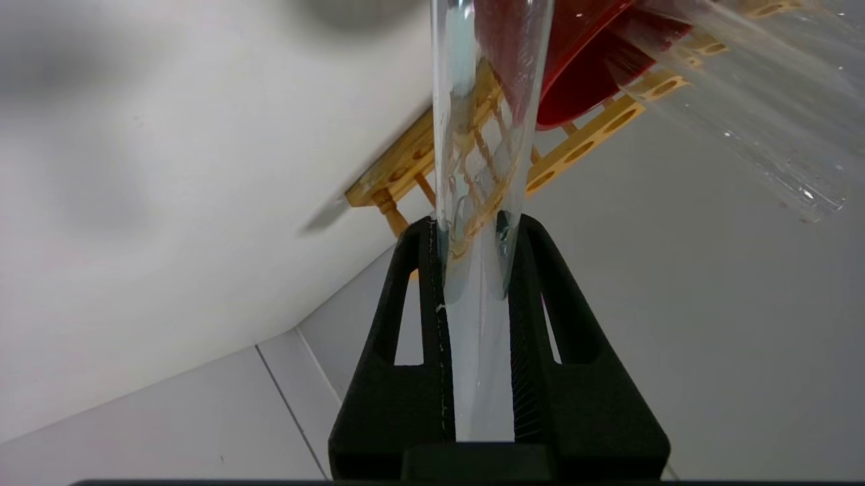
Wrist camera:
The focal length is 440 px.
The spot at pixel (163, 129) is 0 millimetres above the table.
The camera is 132 millimetres above the table.
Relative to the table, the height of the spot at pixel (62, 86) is 0 millimetres.
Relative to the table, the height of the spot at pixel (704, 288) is 242 millimetres.
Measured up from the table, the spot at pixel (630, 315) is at 232 millimetres.
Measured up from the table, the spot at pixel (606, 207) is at 122 millimetres.
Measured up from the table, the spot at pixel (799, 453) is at 415 millimetres.
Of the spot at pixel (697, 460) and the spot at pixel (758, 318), the spot at pixel (697, 460) is higher.
